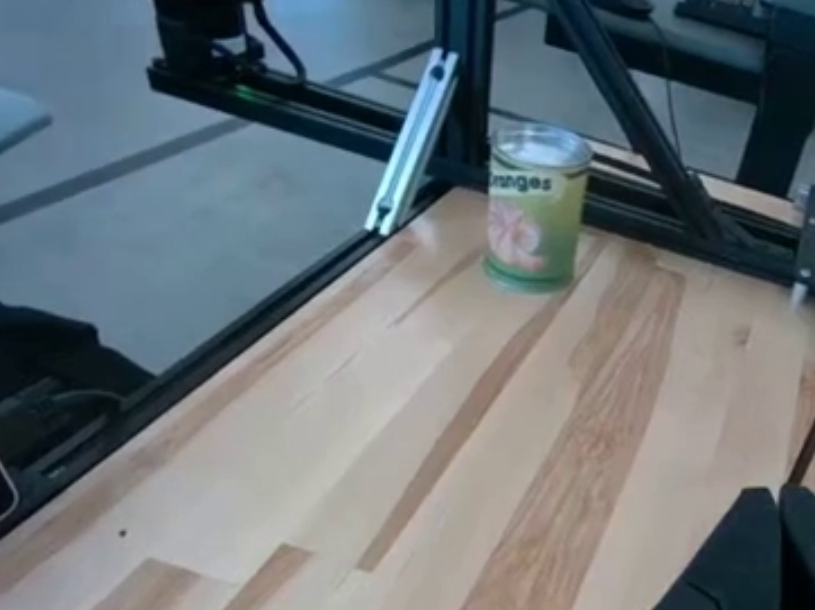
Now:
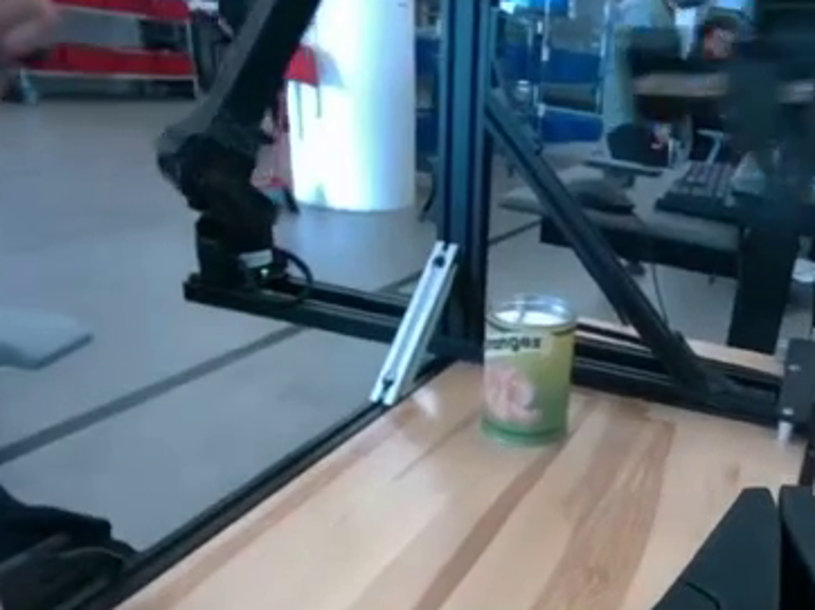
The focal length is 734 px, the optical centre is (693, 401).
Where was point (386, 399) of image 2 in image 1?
[382, 229]
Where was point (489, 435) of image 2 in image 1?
[491, 276]
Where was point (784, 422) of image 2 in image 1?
[800, 283]
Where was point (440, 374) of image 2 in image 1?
[438, 201]
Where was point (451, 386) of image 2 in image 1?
[451, 216]
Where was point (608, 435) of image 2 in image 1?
[616, 285]
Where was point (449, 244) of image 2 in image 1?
[448, 52]
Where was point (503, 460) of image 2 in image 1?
[507, 306]
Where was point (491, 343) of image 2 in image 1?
[497, 179]
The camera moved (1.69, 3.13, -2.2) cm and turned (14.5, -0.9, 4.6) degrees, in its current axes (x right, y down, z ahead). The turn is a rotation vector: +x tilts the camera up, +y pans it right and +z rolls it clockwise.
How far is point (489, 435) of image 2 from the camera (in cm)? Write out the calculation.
Match in image 1: (491, 276)
Lens distortion: small
Corrected for the turn = (491, 276) rotated by (-14.5, 0.9, -4.6) degrees = (503, 479)
Parallax in y = 479 - 435 = 44 px
Pixels from centre = 479 - 401 = 78 px
Depth = (focal length * move down - pixels from centre * move ahead) / parallax = (734 * 3.13 - 78 * (-2.2)) / 44 = (2297.42 - (-171.6)) / 44 = 2469.02 / 44 = 56.1 cm
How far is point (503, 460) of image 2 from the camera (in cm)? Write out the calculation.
Match in image 1: (507, 306)
Lens distortion: small
Corrected for the turn = (507, 306) rotated by (-14.5, 0.9, -4.6) degrees = (519, 507)
Parallax in y = 507 - 460 = 47 px
Pixels from centre = 507 - 401 = 106 px
Depth = (focal length * move down - pixels from centre * move ahead) / parallax = (734 * 3.13 - 106 * (-2.2)) / 47 = (2297.42 - (-233.2)) / 47 = 2530.62 / 47 = 53.8 cm
